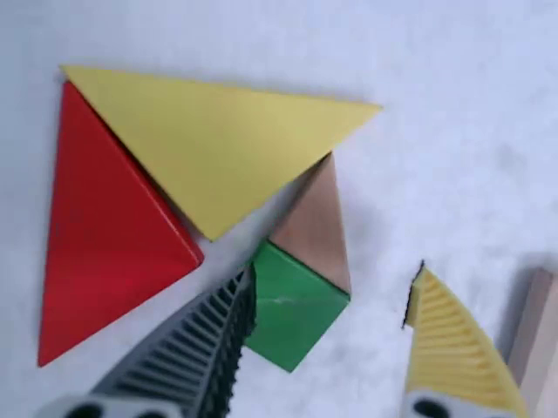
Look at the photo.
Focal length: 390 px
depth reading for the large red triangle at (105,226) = 125 millimetres
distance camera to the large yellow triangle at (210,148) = 121 millimetres
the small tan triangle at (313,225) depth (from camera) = 125 millimetres
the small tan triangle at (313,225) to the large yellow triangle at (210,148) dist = 40 millimetres
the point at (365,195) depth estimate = 135 millimetres
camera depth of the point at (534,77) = 128 millimetres
